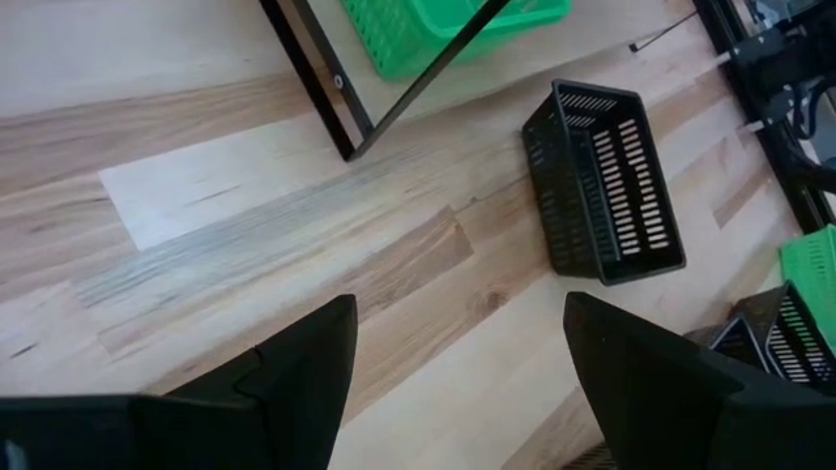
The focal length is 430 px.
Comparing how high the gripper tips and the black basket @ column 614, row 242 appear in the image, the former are lower.
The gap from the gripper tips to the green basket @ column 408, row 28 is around 6 in.
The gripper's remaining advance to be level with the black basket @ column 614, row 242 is 11 in.
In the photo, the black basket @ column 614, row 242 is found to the right of the gripper.
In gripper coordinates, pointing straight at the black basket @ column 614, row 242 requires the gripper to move down.
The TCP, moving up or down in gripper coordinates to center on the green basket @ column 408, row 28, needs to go 3 in up.
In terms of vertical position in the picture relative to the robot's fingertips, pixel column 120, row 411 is further down.
